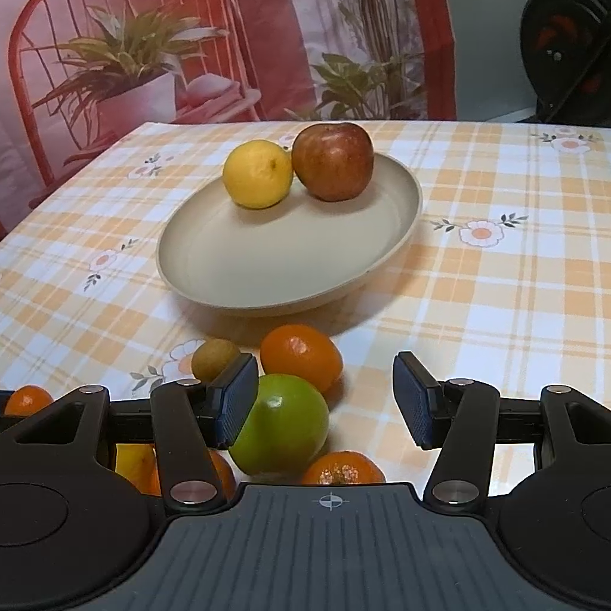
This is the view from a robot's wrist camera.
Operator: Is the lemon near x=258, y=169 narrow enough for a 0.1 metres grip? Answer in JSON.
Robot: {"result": true}
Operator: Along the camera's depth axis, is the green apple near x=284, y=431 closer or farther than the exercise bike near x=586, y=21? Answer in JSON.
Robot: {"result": "closer"}
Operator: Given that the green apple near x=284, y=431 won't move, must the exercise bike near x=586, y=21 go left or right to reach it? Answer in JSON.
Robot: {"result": "left"}
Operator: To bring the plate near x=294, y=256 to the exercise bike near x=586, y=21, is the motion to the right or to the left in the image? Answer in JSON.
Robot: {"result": "right"}
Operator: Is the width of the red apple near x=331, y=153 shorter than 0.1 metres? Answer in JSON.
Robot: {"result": true}
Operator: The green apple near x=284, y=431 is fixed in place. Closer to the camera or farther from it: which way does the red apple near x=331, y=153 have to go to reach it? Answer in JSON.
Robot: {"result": "closer"}
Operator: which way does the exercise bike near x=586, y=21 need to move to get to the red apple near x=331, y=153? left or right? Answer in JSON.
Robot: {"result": "left"}
